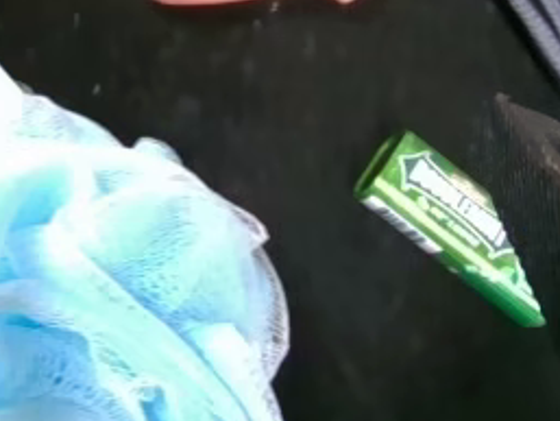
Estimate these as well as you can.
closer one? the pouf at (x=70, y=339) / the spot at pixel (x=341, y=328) the pouf at (x=70, y=339)
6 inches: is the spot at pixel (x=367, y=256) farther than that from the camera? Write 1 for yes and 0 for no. 1
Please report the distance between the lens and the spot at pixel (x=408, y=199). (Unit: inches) 10.2 inches
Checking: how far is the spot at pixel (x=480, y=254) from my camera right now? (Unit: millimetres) 264 millimetres
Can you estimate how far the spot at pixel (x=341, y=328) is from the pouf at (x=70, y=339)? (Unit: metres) 0.141 metres
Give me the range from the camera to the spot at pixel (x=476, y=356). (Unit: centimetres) 27.4 centimetres
